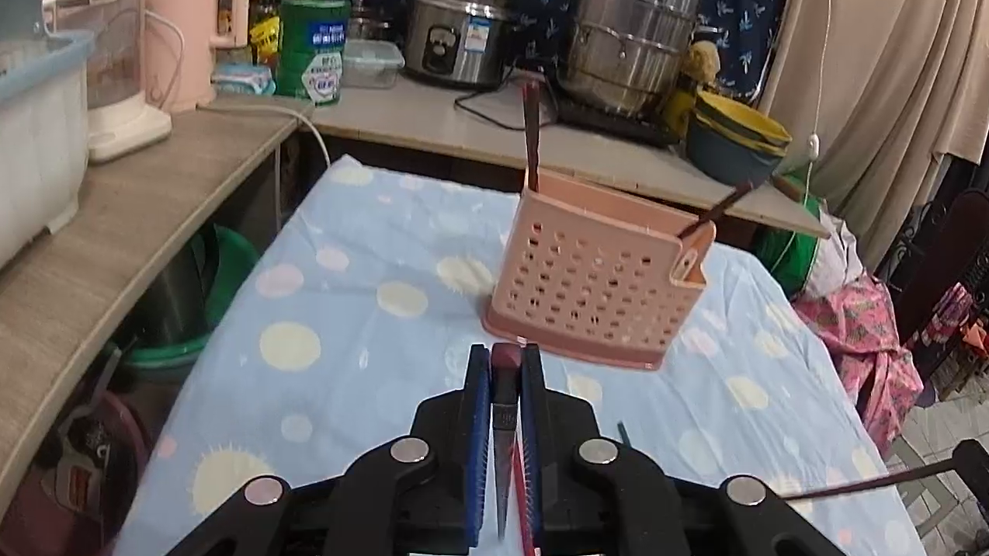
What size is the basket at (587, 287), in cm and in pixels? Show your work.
Actual size ≈ 16.0 cm
Edges: (577, 358), (626, 194)
Apparent size = √((626 - 577)² + (358 - 194)²) = 171 px
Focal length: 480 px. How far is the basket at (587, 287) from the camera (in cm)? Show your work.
Depth = focal length × actual size / apparent size = 480 × 16.0 / 171 = 44.9 cm
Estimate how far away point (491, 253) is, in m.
0.55
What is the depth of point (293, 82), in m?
0.73
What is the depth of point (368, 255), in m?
0.49
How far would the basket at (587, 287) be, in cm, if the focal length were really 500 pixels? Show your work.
Depth = focal length × actual size / apparent size = 500 × 16.0 / 171 = 46.8 cm
